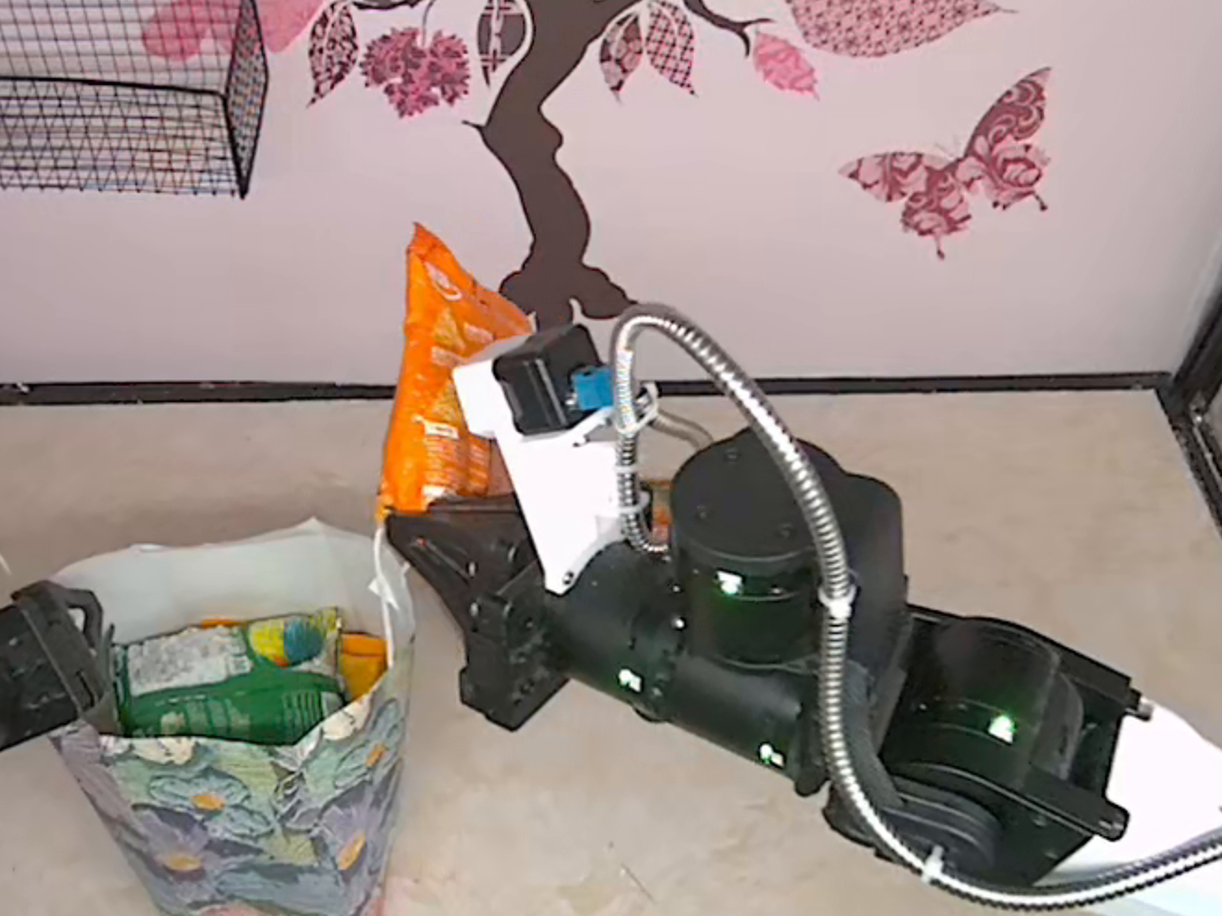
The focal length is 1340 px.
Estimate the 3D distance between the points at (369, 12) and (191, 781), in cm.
58.7
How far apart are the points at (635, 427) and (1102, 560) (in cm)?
79.0
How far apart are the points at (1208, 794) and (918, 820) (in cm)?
9.6
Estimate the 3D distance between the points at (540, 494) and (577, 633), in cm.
5.5
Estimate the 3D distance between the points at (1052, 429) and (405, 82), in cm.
65.0
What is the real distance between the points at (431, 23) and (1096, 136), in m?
0.557
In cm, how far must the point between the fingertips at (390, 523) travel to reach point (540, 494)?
11.2
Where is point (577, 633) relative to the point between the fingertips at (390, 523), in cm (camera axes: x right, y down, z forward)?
7.7, 4.0, -7.9
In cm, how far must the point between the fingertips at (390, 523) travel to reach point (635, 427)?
15.1
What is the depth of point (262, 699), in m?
0.806
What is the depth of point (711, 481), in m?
0.430
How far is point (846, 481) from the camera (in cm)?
42.2
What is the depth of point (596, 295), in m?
1.208
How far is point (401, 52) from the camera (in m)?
1.026
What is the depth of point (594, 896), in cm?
92.5
